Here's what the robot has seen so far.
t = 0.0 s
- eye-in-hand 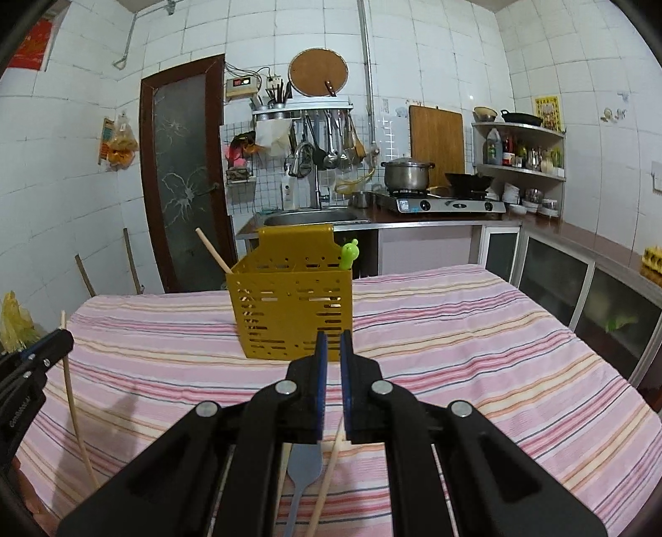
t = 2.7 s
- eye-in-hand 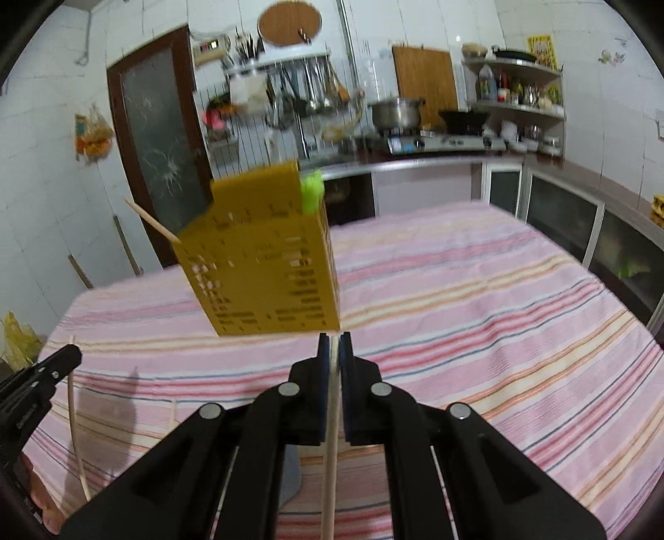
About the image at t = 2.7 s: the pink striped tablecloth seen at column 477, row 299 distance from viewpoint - 0.8 feet
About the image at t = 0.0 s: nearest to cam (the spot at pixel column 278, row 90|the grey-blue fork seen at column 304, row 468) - the grey-blue fork seen at column 304, row 468
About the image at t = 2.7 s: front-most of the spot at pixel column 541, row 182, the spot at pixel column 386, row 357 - the spot at pixel column 386, row 357
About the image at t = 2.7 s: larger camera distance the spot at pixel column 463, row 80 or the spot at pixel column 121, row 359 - the spot at pixel column 463, row 80
